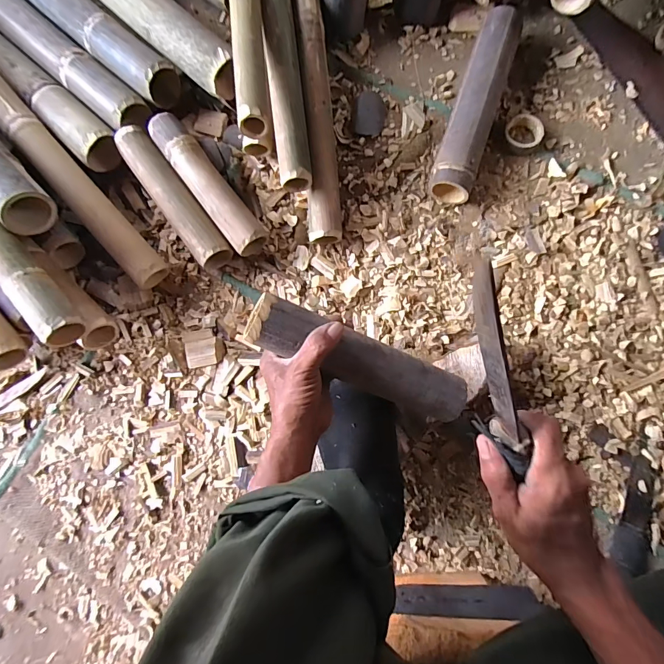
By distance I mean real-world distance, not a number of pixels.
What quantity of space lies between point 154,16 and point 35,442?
2.216 feet

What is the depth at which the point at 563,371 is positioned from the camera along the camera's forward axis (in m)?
0.53

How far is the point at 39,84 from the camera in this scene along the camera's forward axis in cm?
59.4

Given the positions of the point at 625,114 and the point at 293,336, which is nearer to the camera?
the point at 293,336

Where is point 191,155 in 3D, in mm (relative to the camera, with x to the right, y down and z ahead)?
(-209, -262, 566)

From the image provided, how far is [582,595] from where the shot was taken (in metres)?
0.29

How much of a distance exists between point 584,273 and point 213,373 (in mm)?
561

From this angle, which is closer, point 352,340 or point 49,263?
point 352,340

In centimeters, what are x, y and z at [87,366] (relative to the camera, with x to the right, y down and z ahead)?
(-39.0, 5.5, 61.0)

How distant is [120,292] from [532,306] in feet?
2.07

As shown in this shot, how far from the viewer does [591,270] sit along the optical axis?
21.16 inches

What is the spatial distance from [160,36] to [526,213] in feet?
1.95

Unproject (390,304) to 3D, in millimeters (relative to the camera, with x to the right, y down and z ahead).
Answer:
(87, -41, 573)

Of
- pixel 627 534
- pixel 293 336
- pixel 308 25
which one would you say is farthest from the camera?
pixel 308 25

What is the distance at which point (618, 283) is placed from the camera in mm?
530

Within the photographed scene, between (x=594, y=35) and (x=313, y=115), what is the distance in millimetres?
431

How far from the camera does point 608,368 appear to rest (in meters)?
0.52

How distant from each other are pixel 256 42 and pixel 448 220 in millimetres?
348

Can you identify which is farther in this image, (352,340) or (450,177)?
(450,177)

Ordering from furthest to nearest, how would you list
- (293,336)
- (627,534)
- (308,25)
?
(308,25) → (627,534) → (293,336)

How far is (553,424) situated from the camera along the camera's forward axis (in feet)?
0.99

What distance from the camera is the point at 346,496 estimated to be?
0.25 metres

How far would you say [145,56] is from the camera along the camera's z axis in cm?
56.9
